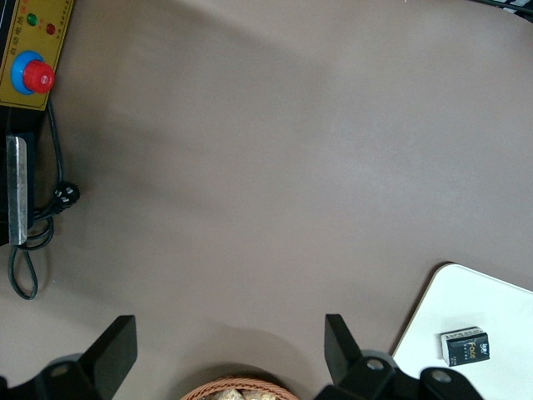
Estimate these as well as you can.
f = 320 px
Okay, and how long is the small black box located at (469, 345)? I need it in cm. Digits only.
7.6
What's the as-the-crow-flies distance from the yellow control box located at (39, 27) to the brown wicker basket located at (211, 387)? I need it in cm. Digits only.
58.7
